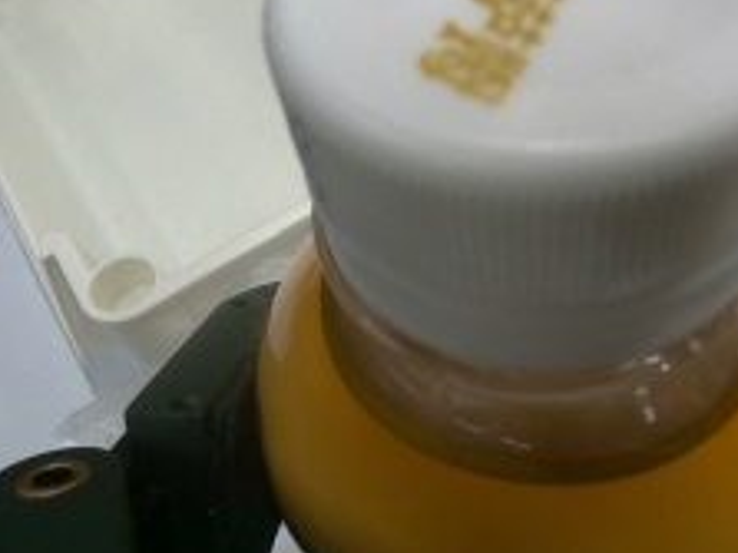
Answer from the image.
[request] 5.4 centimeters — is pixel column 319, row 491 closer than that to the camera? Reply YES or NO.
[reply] NO.
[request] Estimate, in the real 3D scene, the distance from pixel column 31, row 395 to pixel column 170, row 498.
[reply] About 21.2 centimeters.
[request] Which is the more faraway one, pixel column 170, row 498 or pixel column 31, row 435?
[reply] Pixel column 31, row 435.
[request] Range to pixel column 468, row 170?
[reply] About 4.1 centimeters.
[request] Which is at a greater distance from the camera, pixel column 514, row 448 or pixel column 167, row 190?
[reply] Pixel column 167, row 190.
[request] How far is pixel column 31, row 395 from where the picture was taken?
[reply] About 26.3 centimeters.
